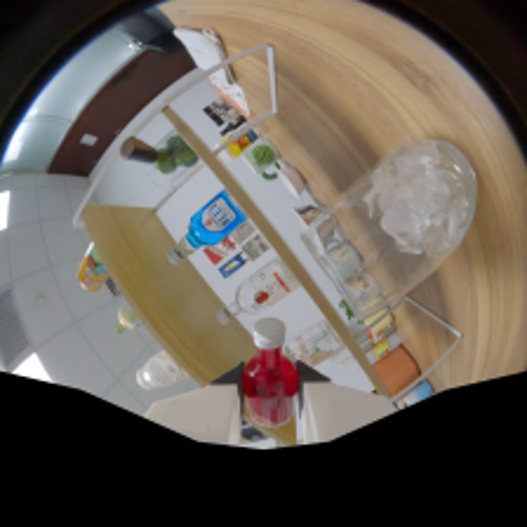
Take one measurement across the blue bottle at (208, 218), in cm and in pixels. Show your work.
Actual size ≈ 3.5 cm
Edges: (200, 209), (223, 236)
Size in the image = √((223 - 200)² + (236 - 209)²) = 35 px
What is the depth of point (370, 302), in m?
0.09
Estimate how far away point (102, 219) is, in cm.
21.1
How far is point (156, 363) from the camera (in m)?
0.24
